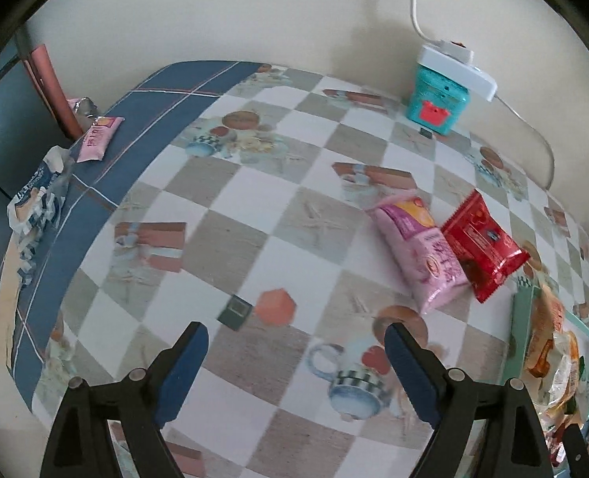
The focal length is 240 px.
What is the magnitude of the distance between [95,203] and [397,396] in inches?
15.04

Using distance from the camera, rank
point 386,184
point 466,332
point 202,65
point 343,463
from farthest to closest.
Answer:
point 202,65 → point 386,184 → point 466,332 → point 343,463

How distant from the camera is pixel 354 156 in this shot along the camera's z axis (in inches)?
10.14

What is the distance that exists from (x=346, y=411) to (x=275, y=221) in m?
0.170

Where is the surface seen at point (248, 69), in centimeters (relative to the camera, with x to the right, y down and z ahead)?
(-8.5, -31.9, 36.5)

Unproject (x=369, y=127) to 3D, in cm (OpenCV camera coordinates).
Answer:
(9.8, -15.0, 28.7)

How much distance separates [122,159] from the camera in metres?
0.260

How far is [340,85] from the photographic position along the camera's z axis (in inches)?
13.33

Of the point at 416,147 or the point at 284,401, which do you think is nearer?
the point at 284,401

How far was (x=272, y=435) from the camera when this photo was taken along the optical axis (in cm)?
13.4

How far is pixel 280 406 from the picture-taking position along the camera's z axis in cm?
14.6

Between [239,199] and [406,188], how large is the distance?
0.174 meters

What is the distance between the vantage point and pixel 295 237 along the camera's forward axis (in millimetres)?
209

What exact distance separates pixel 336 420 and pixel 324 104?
0.368 meters

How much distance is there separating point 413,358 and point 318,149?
237mm

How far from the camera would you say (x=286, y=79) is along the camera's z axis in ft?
1.120

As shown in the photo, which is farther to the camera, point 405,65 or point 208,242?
point 405,65

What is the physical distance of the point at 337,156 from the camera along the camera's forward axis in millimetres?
256

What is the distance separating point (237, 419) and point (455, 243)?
0.771 ft

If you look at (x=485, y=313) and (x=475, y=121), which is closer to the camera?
(x=485, y=313)

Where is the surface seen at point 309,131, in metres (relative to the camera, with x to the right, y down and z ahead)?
(0.019, -0.133, 0.276)

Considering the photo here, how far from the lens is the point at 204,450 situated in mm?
124

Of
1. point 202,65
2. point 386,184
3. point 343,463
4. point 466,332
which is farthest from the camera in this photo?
point 202,65
